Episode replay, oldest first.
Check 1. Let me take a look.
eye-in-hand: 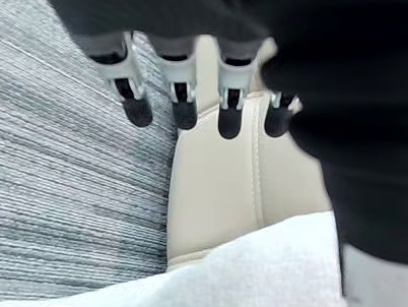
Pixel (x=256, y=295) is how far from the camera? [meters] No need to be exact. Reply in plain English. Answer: The distance between the lens and pixel (x=256, y=295) is 0.10 metres.
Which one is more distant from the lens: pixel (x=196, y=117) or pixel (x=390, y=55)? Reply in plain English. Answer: In this photo, of pixel (x=196, y=117) and pixel (x=390, y=55), the more distant one is pixel (x=196, y=117).
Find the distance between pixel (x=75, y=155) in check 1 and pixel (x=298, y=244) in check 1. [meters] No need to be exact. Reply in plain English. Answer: As the crow flies, pixel (x=75, y=155) in check 1 to pixel (x=298, y=244) in check 1 is 0.32 metres.
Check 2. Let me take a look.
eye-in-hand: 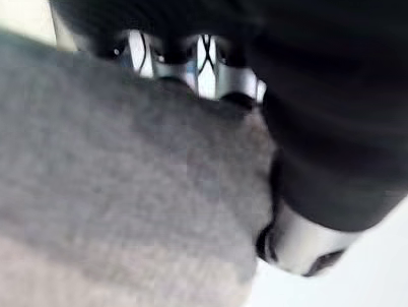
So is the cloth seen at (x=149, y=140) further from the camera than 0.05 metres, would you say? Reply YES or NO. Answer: YES
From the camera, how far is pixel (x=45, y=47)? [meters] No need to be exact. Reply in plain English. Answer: The camera is separated from pixel (x=45, y=47) by 0.08 metres.
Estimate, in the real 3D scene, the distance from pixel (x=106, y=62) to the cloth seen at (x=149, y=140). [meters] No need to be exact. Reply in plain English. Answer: The distance separating pixel (x=106, y=62) and the cloth seen at (x=149, y=140) is roughly 0.02 metres.
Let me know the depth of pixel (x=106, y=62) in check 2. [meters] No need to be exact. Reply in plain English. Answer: Along the camera's viewing axis, pixel (x=106, y=62) in check 2 is 0.08 metres out.
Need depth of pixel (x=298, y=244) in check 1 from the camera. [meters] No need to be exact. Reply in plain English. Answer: Relative to the camera, pixel (x=298, y=244) in check 1 sits at a depth of 0.12 metres.
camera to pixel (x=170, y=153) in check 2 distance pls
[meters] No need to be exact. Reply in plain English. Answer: The camera sees pixel (x=170, y=153) in check 2 at a depth of 0.08 metres.
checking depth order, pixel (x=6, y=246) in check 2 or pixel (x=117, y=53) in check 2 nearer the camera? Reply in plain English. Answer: The nearer to the camera, of pixel (x=6, y=246) in check 2 and pixel (x=117, y=53) in check 2, is pixel (x=6, y=246) in check 2.
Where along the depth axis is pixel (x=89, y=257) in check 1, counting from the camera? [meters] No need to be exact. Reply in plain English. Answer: Looking through the camera, pixel (x=89, y=257) in check 1 is about 0.34 metres away.
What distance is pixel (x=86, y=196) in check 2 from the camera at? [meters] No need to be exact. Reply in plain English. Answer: In camera coordinates, pixel (x=86, y=196) in check 2 has a depth of 0.07 metres.
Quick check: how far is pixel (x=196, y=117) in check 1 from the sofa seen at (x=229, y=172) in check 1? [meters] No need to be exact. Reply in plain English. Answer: From pixel (x=196, y=117) in check 1 to the sofa seen at (x=229, y=172) in check 1 it is 0.13 metres.
